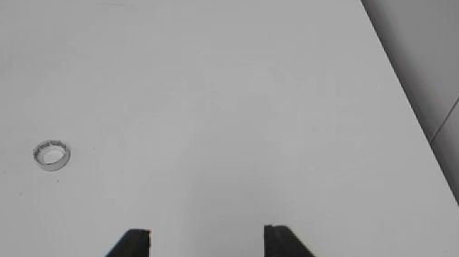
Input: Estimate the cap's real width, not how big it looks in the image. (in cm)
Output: 3.4 cm
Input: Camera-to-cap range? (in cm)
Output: 42.6 cm
